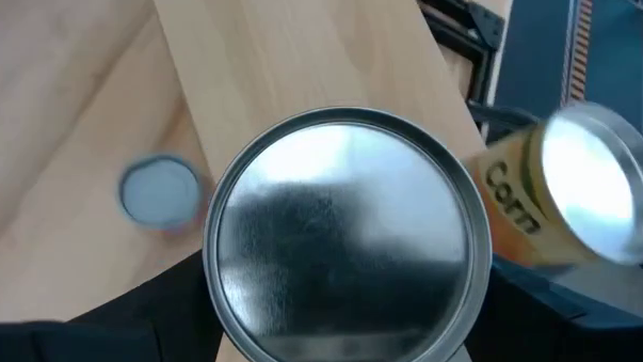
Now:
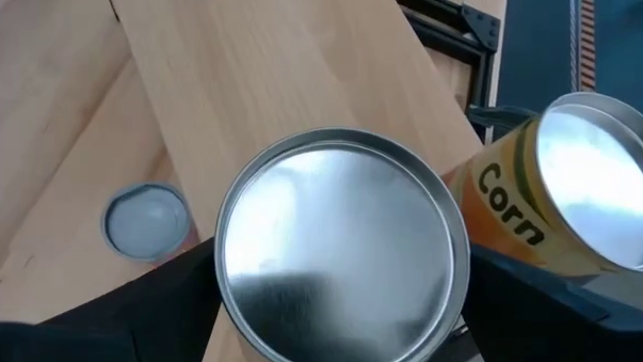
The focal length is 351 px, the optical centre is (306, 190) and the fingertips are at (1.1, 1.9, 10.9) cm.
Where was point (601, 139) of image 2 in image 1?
[597, 149]
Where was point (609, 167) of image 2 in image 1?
[599, 173]
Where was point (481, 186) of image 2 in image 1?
[487, 179]
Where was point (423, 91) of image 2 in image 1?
[433, 85]
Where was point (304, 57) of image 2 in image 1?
[325, 43]
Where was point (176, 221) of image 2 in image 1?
[187, 193]
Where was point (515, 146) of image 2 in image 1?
[522, 150]
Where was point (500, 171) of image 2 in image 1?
[507, 169]
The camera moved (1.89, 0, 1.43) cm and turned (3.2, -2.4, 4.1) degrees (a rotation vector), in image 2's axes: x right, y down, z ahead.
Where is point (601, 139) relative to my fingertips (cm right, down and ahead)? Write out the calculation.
Same point in image 1: (597, 149)
Lens distortion: small
Corrected for the turn = (597, 149) rotated by (-3.2, 2.4, -4.1) degrees = (617, 146)
Shift in x = 617 − 601 = 16 px
Pixels from centre = 617 − 306 = 311 px
Depth = (focal length × move right − pixels from centre × move ahead) / shift = (351 × 1.89 − 311 × 1.43) / 16 = (663.39 − 444.73) / 16 = 218.66 / 16 = 13.7 cm
Right of the camera ≈ 11.7 cm
Down from the camera ≈ -2.0 cm
From the fingertips = (right, down, depth) − fingertips = (11.7, -2.0, 13.7) − (1.1, 1.9, 10.9) = (10.6, -3.9, 2.8) cm
Is that point where the fingertips would close? no
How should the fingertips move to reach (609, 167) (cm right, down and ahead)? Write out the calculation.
Same point in image 1: (599, 173)
Lens distortion: small, but the parallax is too slight for a reliable depth
Depth by eye ≈ 12.7 cm
Right of the camera = (x − centre x) × depth / focal length = (609 − 306) × 12.7 / 351 = 11.0 cm
Down from the camera = (y − centre y) × depth / focal length = (167 − 190) × 12.7 / 351 = -0.8 cm
From the fingertips = (right, down, depth) − fingertips = (11.0, -0.8, 12.7) − (1.1, 1.9, 10.9) = (9.9, -2.7, 1.8) cm
Is that point where the fingertips would close? no
